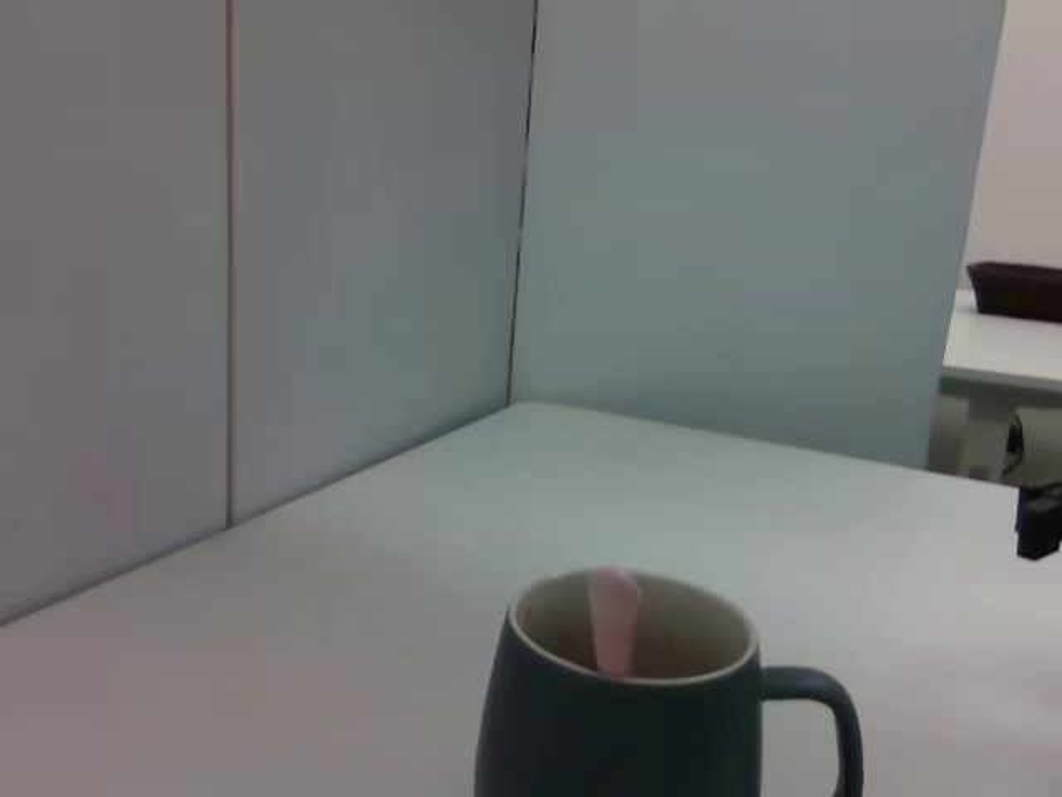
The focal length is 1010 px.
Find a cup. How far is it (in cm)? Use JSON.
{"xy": [638, 704], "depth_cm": 28.5}
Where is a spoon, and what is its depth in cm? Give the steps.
Location: (614, 618)
Edge pixels: (591, 622), (636, 622)
Size in the image = 636 − 591 = 45 px
Physical size ≈ 1.6 cm
Depth = focal length × physical size ÷ size in the image = 1010 × 1.6 ÷ 45 = 35.9 cm
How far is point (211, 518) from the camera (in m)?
0.59
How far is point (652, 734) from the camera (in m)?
0.29
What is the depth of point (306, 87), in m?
0.60
